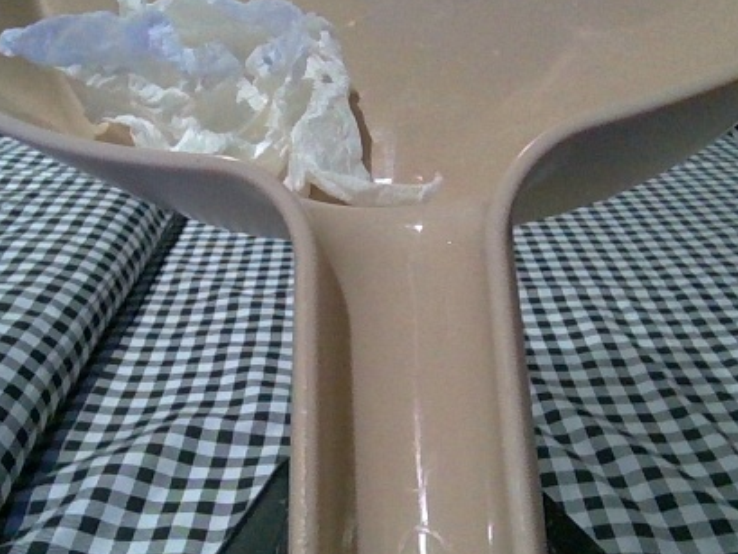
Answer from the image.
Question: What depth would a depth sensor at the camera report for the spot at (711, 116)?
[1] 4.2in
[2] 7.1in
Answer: [1] 4.2in

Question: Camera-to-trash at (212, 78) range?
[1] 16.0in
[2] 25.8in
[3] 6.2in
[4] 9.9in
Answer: [3] 6.2in

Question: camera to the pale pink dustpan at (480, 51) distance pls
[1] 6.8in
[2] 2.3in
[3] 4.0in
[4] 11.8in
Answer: [1] 6.8in

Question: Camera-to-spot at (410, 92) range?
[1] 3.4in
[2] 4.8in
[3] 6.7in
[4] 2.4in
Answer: [3] 6.7in

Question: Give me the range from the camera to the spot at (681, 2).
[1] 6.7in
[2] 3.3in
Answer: [1] 6.7in

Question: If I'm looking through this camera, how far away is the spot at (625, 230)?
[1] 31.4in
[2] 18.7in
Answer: [1] 31.4in

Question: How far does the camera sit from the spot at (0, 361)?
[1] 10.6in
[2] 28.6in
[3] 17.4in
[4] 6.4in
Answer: [3] 17.4in

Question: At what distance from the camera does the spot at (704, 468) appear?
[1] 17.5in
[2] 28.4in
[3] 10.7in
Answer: [1] 17.5in

